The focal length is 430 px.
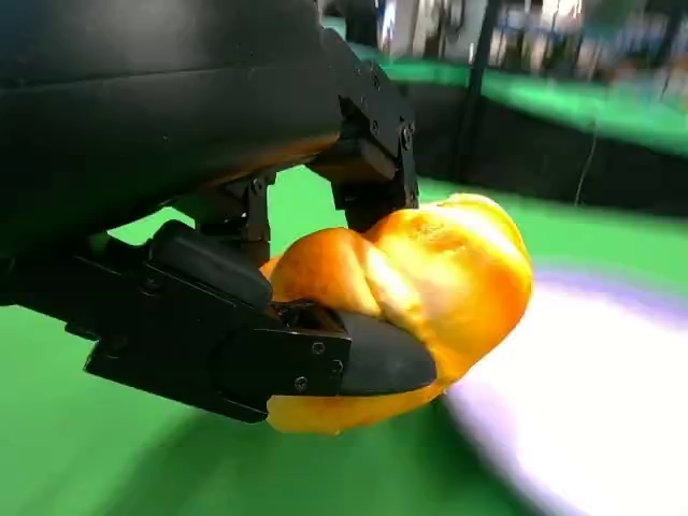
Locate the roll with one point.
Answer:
(441, 275)

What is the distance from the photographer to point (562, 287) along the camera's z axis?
0.292m

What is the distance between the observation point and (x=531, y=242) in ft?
1.233

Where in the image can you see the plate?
(602, 407)

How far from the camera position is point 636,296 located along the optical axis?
0.943 feet

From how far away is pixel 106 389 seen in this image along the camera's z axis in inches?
7.36

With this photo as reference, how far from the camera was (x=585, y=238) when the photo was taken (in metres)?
0.394

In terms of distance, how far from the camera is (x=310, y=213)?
1.305 feet
